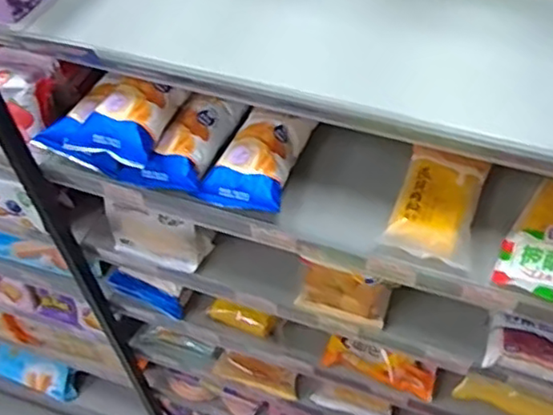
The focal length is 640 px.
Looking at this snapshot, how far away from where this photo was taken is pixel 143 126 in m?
0.72

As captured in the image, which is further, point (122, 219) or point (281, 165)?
point (122, 219)

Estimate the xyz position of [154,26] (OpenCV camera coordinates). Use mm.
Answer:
(-134, -200, 695)

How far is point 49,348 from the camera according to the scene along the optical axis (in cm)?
145.3

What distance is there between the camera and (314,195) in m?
0.78

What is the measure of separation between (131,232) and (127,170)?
178mm

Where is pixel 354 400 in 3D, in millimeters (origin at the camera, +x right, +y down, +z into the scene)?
(133, 316, 1109)

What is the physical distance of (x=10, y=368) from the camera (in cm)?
167.7

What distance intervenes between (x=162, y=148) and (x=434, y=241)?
1.083 feet

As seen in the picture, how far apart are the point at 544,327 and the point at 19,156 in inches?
27.04

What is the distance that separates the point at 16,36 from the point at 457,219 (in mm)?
514

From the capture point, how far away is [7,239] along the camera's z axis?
110.2 cm

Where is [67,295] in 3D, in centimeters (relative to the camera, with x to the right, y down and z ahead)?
(-36.9, 14.9, 119.4)

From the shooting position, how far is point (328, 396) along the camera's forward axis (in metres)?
1.13

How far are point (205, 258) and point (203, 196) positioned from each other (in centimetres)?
19.5

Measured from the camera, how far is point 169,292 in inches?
41.01

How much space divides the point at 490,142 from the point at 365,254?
19.8 cm

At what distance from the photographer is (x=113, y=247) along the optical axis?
951mm

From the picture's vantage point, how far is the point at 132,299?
1090 millimetres
